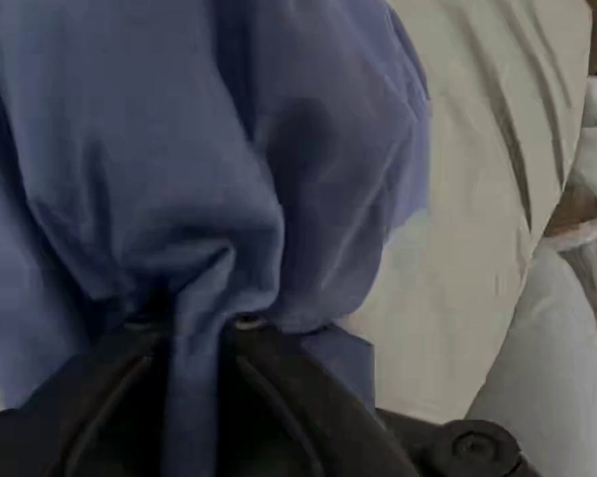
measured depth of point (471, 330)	8.6 inches.
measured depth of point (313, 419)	2.7 inches.
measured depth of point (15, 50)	2.9 inches.
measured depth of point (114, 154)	3.4 inches.
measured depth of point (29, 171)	3.3 inches.
